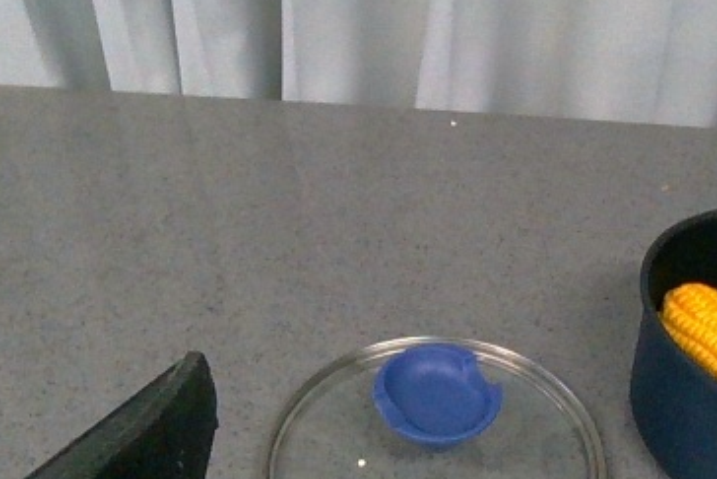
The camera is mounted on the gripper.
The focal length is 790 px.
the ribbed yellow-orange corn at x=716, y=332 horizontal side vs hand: Right.
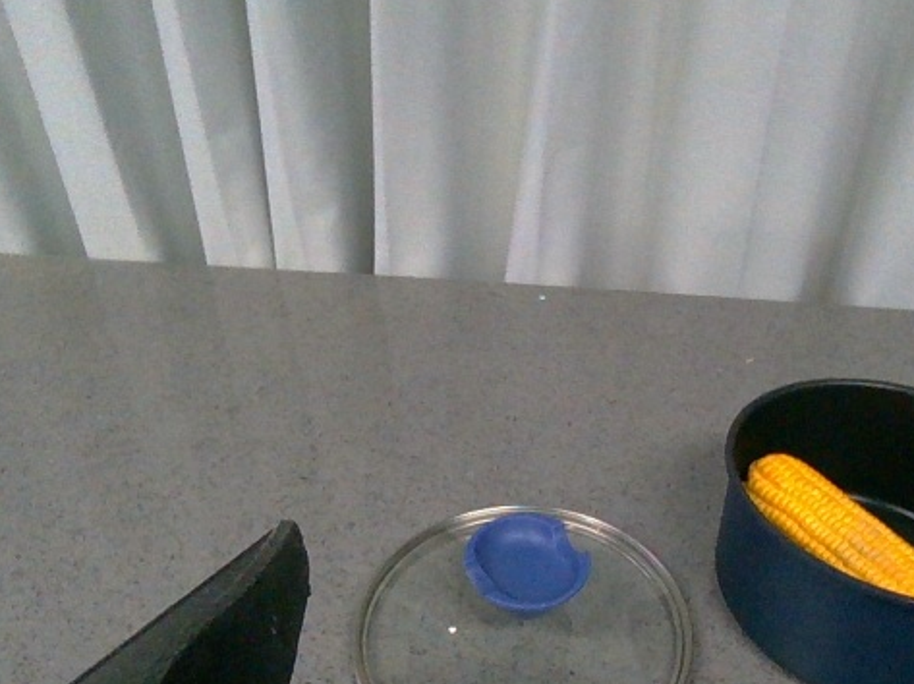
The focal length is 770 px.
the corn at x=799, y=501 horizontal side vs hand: Right.
